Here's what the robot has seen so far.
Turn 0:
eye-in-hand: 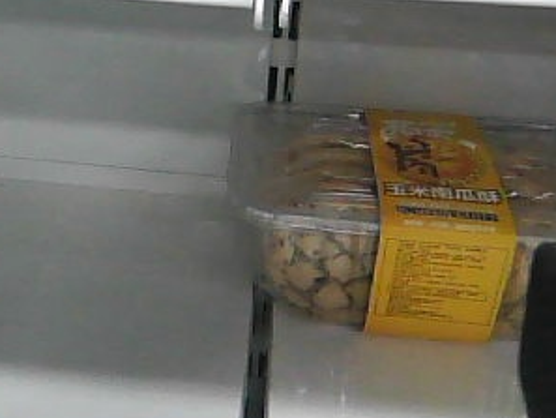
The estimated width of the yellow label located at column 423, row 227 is 0.07 m.
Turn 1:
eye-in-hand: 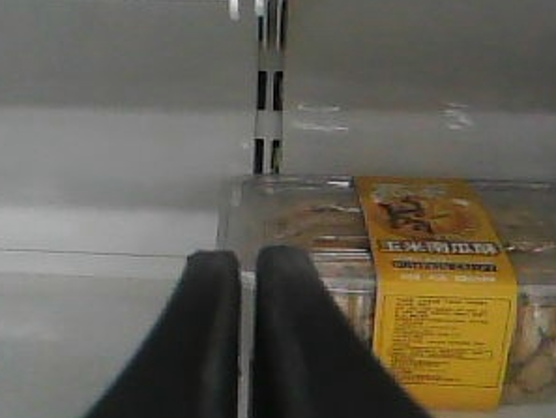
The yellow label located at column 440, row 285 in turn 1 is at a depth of 0.48 m.
